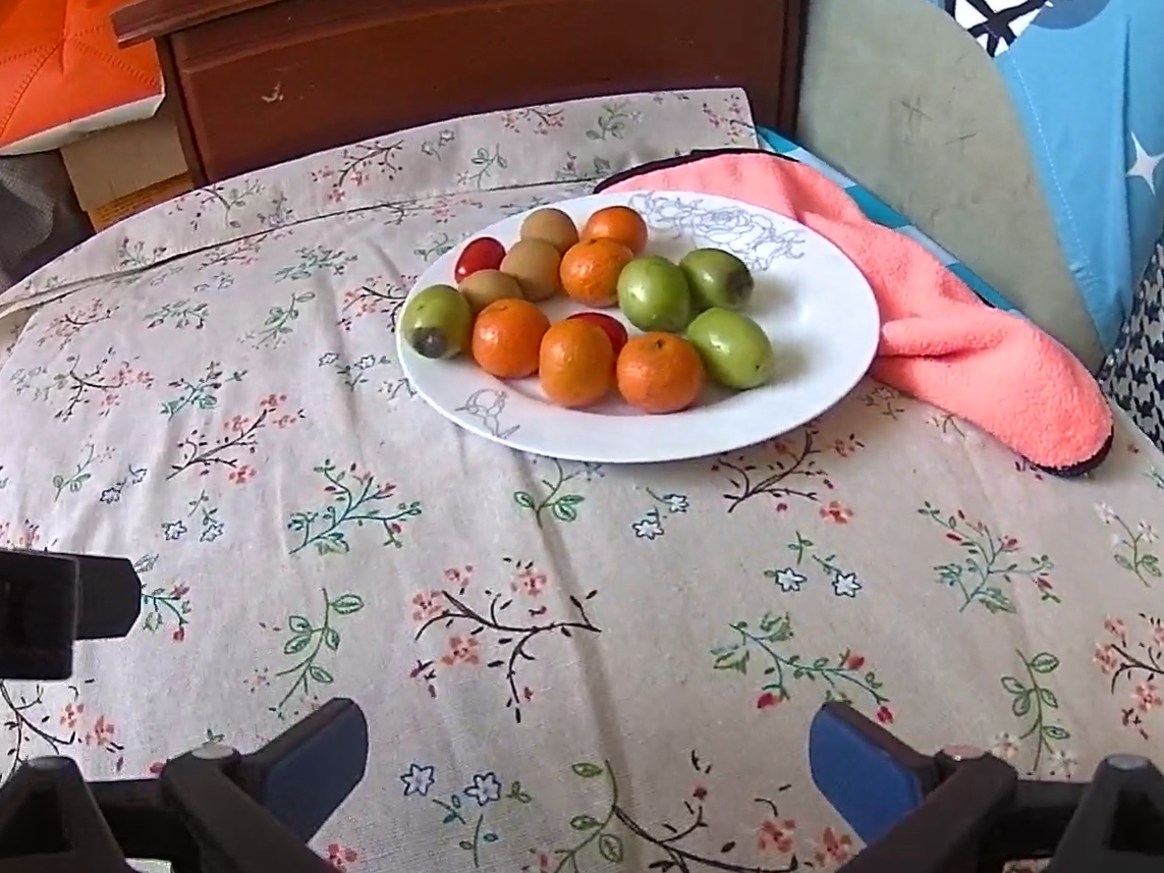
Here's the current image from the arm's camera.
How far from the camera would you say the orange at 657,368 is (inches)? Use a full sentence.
From where the picture was taken, the orange at 657,368 is about 10.2 inches away.
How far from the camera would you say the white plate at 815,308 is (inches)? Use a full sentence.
From where the picture was taken, the white plate at 815,308 is about 12.1 inches away.
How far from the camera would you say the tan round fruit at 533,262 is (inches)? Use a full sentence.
From where the picture was taken, the tan round fruit at 533,262 is about 12.6 inches away.
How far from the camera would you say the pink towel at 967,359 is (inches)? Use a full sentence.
From where the picture was taken, the pink towel at 967,359 is about 10.8 inches away.
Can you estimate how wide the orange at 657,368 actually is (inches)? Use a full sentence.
The span of the orange at 657,368 from edge to edge is 1.2 inches.
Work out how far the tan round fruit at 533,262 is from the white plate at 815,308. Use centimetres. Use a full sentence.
The estimated distance from the white plate at 815,308 to the tan round fruit at 533,262 is 12.5 centimetres.
